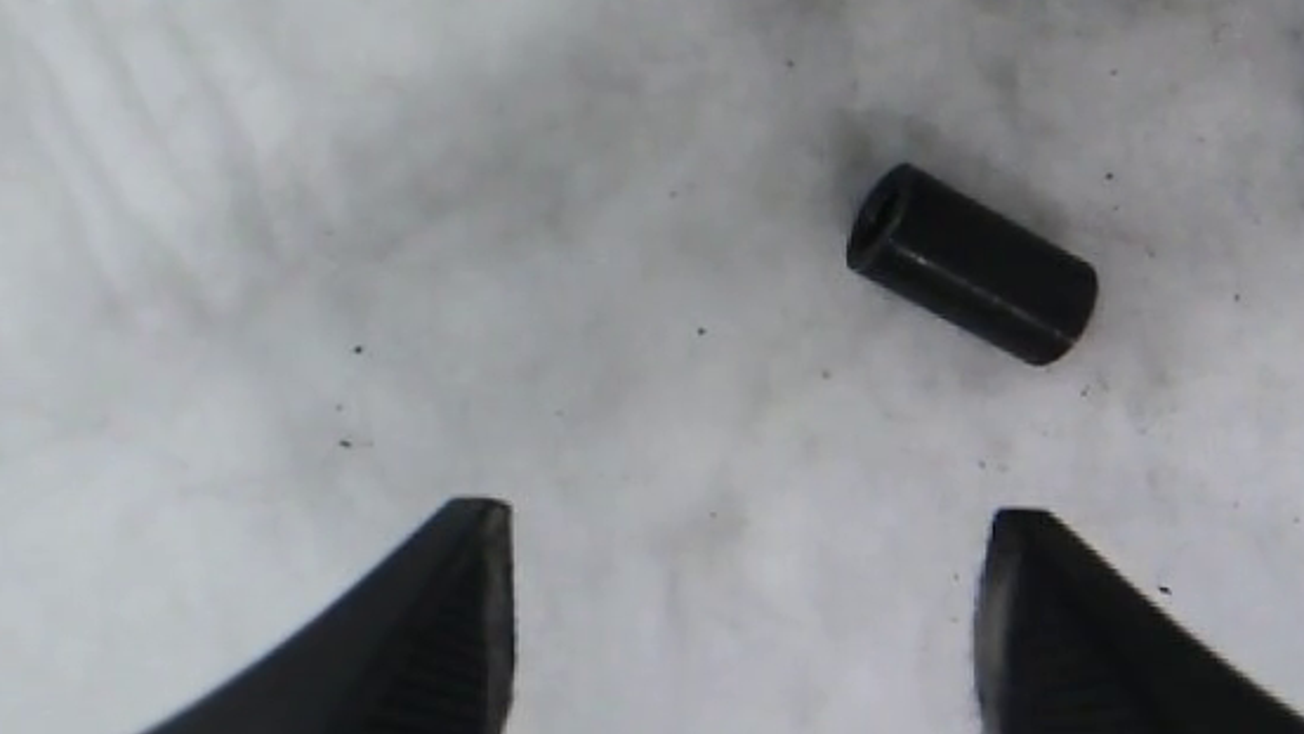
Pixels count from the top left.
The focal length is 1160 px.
**Question:** Longest side of the black sleeve — how long?
**Answer:** 36 mm

**Question:** Can I get the width of the black sleeve?
**Answer:** 17 mm

